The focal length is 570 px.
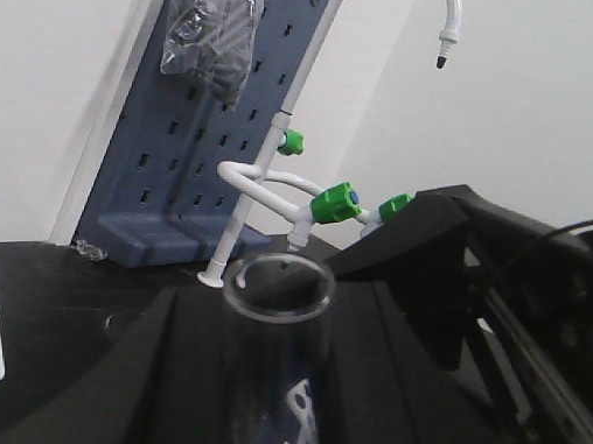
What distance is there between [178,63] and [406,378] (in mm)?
643

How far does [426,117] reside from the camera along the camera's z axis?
1386 millimetres

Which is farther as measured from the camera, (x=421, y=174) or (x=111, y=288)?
(x=421, y=174)

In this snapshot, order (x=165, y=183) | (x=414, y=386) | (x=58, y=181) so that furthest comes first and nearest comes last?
(x=165, y=183)
(x=58, y=181)
(x=414, y=386)

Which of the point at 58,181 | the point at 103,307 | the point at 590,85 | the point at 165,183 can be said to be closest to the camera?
the point at 103,307

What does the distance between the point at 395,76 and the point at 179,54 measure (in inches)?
33.51

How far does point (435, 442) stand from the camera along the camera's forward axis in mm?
76

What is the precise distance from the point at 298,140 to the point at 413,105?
0.632 meters

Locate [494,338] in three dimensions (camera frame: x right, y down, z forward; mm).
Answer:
(60, 36, 183)

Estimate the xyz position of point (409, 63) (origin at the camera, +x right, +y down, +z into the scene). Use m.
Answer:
(0.275, -0.390, 1.398)

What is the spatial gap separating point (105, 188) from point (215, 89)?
0.661 ft

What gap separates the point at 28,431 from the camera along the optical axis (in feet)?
0.244

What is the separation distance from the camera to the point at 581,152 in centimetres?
124.5

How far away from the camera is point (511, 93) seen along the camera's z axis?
1.300 meters

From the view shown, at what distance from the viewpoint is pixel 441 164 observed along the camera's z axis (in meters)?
1.377

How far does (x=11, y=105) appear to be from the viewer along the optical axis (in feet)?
2.029

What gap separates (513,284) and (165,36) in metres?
0.617

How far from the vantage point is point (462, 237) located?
0.555 ft

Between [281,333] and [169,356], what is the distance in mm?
21

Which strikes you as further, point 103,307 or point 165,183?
point 165,183

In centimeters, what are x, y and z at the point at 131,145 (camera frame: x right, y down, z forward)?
(-22.5, -10.4, 76.6)

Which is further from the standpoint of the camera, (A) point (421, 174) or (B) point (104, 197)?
(A) point (421, 174)

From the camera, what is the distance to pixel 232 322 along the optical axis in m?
0.097
